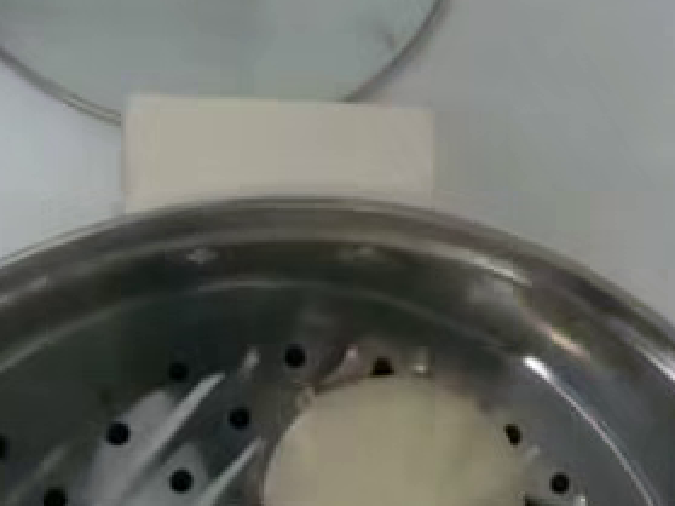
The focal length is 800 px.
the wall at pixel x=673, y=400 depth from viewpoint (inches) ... 9
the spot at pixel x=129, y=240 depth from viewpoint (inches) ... 7
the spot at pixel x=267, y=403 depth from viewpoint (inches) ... 10
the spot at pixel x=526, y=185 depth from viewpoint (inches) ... 17
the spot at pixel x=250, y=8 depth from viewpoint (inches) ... 17
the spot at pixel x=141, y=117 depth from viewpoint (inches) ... 8
